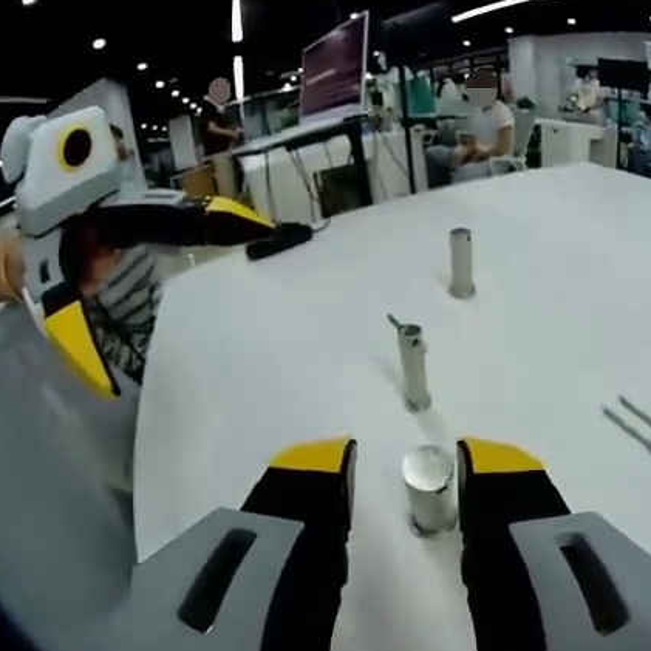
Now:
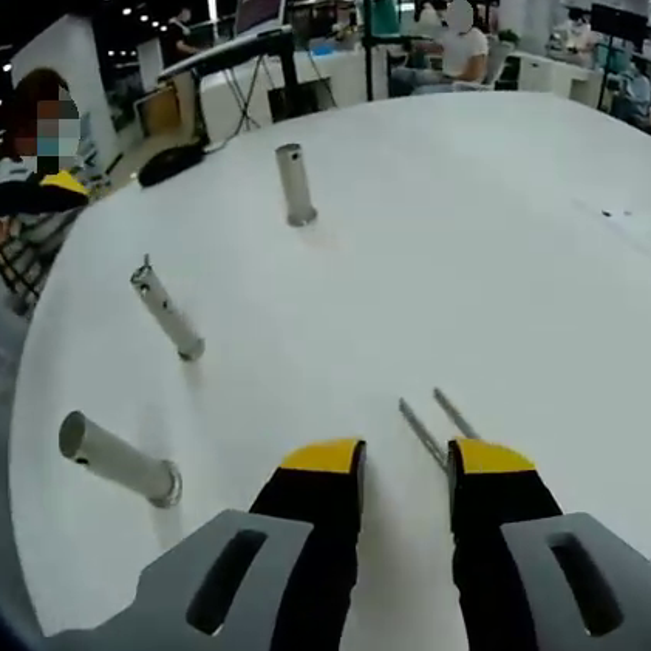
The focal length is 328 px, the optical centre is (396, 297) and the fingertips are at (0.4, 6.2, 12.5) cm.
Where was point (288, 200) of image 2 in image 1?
[453, 275]
